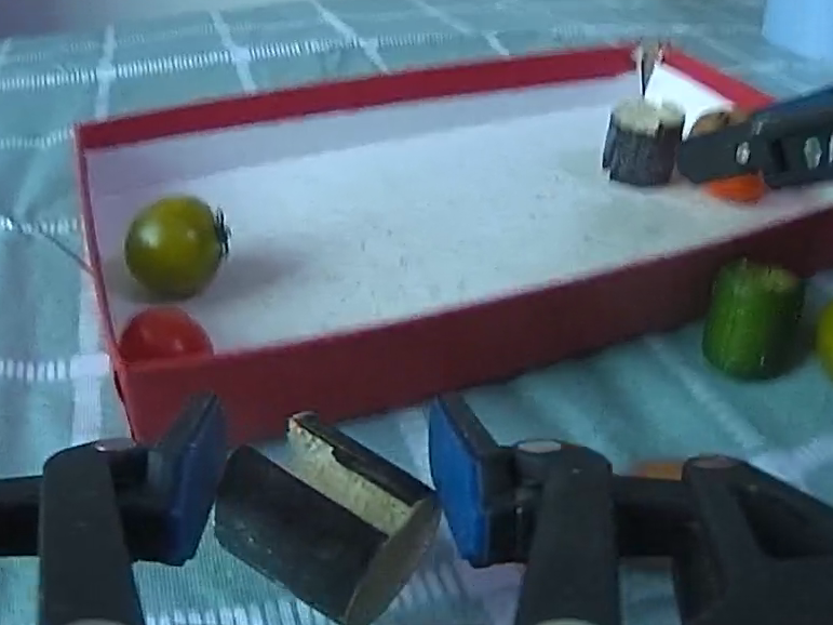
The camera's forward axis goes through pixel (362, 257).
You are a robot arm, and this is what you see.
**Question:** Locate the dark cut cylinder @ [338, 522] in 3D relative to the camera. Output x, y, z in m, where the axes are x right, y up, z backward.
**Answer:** (0.001, -0.052, -0.131)

